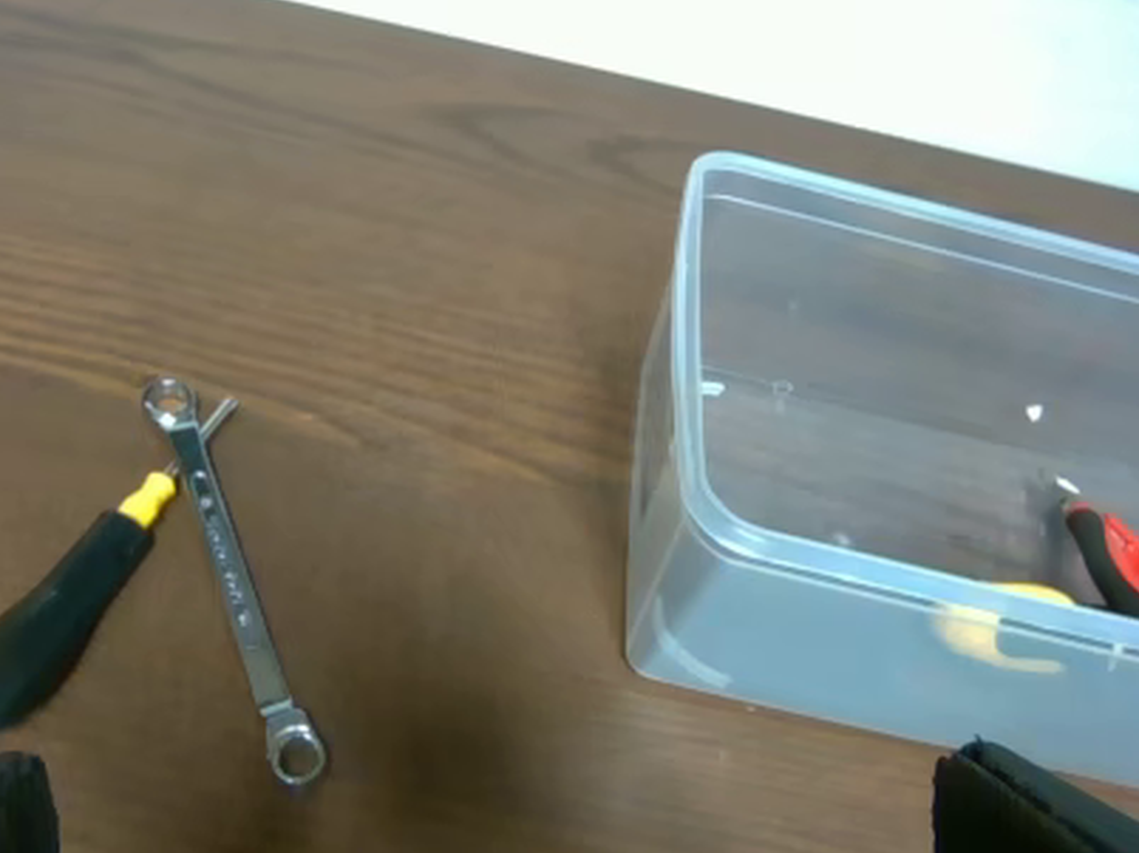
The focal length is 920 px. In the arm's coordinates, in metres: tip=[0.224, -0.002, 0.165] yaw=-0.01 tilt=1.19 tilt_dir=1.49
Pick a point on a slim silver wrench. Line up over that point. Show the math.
Slim silver wrench: pixel (168, 400)
Going straight down, the gripper lands: below the image
Error right in the image ≈ -0.098 m
Error up in the image ≈ 0.215 m
Image right, in the arm's axes = (cos(yaw), sin(yaw)) = (cos(-0.01), sin(-0.01)) = (1.000, -0.010)
Image up, in the arm's axes = (-sin(yaw), cos(yaw)) = (0.010, 1.000)
Move = error right × image right + error up × image up = -0.098 × (1.000, -0.010) + 0.215 × (0.010, 1.000) = (-0.096, 0.216) m
Target = tip + move = (0.224, -0.002) + (-0.096, 0.216) = (0.128, 0.214) m
Distance to move = √((-0.096)² + 0.216²) = 0.236 m
Lined up before the move (within 0.02 m)? 0.236 ≥ 0.02, so no
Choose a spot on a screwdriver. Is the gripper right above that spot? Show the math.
Screwdriver: pixel (18, 664)
Going straight down, the gripper lands: below the image
Error right in the image ≈ -0.110 m
Error up in the image ≈ 0.092 m
Image right, in the arm's axes = (cos(yaw), sin(yaw)) = (cos(-0.01), sin(-0.01)) = (1.000, -0.010)
Image up, in the arm's axes = (-sin(yaw), cos(yaw)) = (0.010, 1.000)
Move = error right × image right + error up × image up = -0.110 × (1.000, -0.010) + 0.092 × (0.010, 1.000) = (-0.109, 0.093) m
Target = tip + move = (0.224, -0.002) + (-0.109, 0.093) = (0.115, 0.091) m
Distance to move = √((-0.109)² + 0.093²) = 0.143 m
Lined up (within 0.02 m)? 0.143 ≥ 0.02, so no
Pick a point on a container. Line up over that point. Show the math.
Container: pixel (930, 369)
Going straight down, the gripper lands: below the image
Error right in the image ≈ 0.214 m
Error up in the image ≈ 0.256 m
Image right, in the arm's axes = (cos(yaw), sin(yaw)) = (cos(-0.01), sin(-0.01)) = (1.000, -0.010)
Image up, in the arm's axes = (-sin(yaw), cos(yaw)) = (0.010, 1.000)
Move = error right × image right + error up × image up = 0.214 × (1.000, -0.010) + 0.256 × (0.010, 1.000) = (0.217, 0.254) m
Target = tip + move = (0.224, -0.002) + (0.217, 0.254) = (0.441, 0.252) m
Distance to move = √(0.217² + 0.254²) = 0.334 m
Lined up before the move (within 0.02 m)? 0.334 ≥ 0.02, so no
